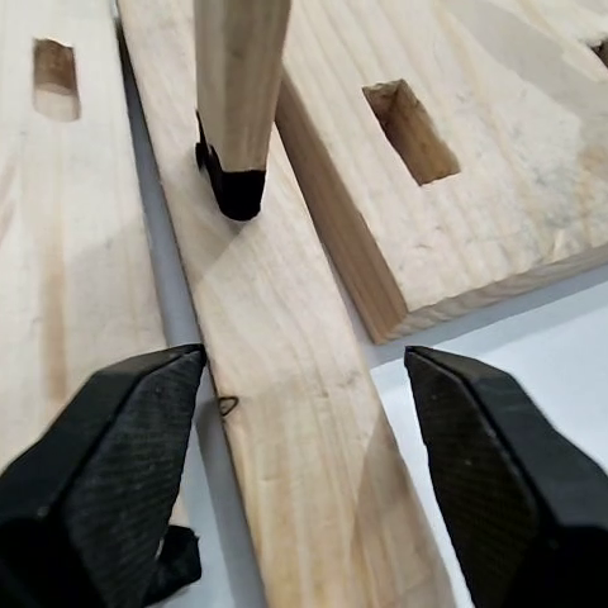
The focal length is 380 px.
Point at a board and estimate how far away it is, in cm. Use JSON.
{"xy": [340, 531], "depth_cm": 8.4}
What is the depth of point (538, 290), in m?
0.129
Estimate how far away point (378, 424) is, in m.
0.094
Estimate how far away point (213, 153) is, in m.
0.093
